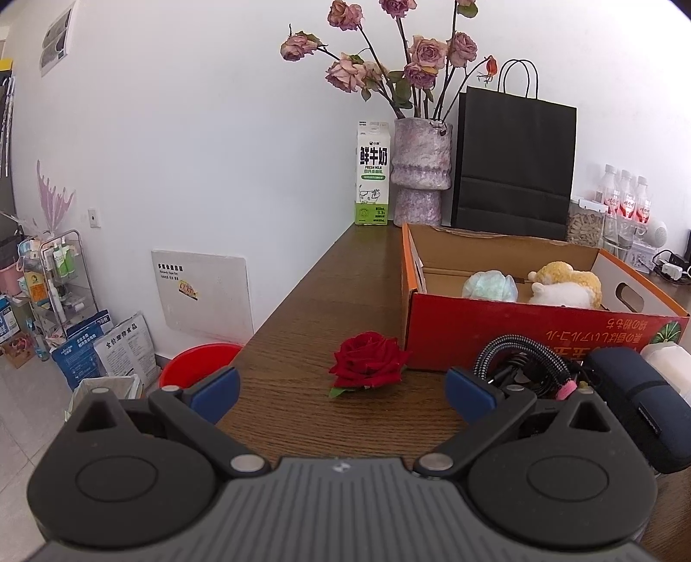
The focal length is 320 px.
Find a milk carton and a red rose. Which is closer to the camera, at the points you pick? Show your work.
Milk carton: pixel (372, 133), depth: about 62.9 cm
Red rose: pixel (368, 359), depth: about 22.8 cm
Depths: 22.8 < 62.9
Answer: red rose
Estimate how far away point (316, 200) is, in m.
0.818
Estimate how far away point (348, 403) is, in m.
0.227
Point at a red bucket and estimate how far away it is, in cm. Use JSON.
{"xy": [200, 362], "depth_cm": 102.6}
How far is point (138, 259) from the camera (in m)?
1.077
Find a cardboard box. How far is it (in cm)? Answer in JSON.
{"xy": [447, 328], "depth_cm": 23.3}
